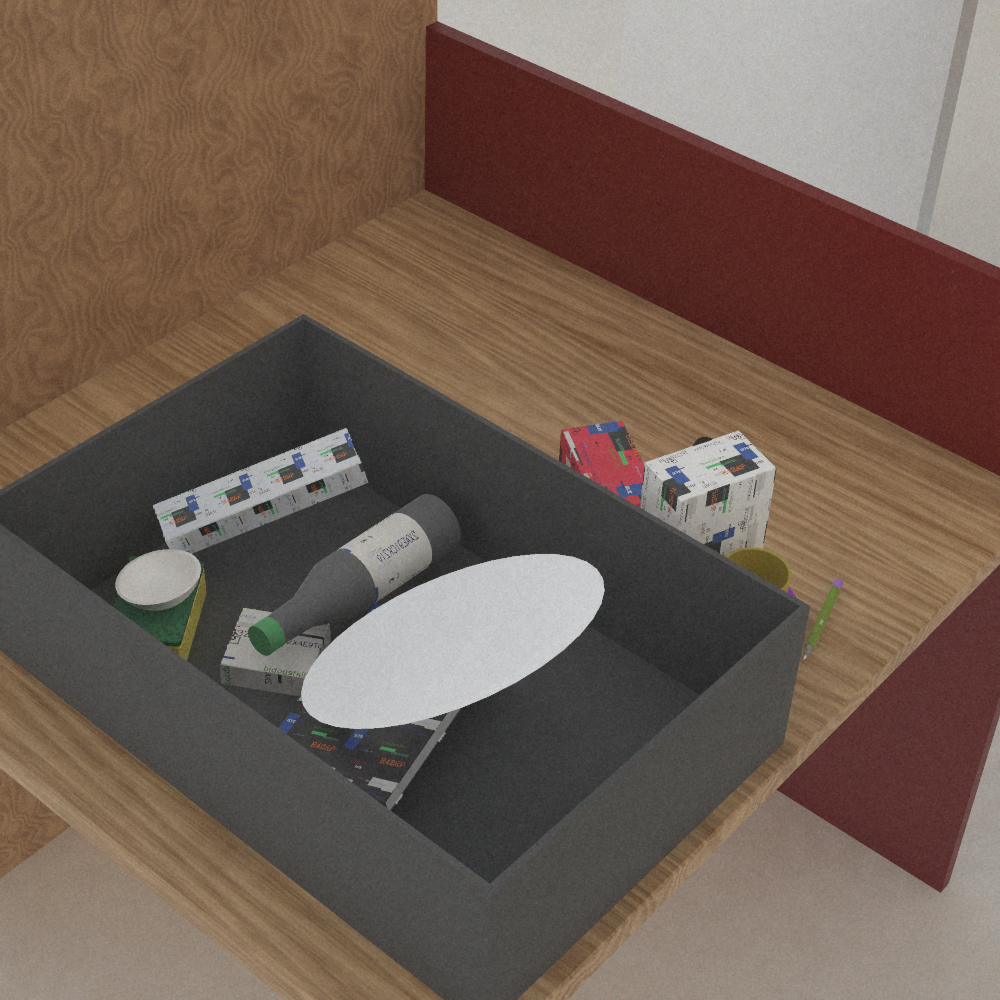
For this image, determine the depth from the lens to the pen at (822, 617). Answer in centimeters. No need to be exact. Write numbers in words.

one hundred seventy-eight centimetres

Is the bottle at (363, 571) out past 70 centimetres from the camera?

yes

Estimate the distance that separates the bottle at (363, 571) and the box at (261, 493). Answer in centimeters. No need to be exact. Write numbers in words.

twelve centimetres

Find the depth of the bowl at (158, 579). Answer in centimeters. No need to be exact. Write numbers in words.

one hundred seventy-four centimetres

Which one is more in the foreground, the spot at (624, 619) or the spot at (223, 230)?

the spot at (624, 619)

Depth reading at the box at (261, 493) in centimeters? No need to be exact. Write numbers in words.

one hundred seventy-four centimetres

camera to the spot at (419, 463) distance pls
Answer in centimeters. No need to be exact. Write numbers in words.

one hundred eighty-three centimetres

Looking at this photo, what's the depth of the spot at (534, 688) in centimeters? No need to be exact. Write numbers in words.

one hundred seventy-one centimetres

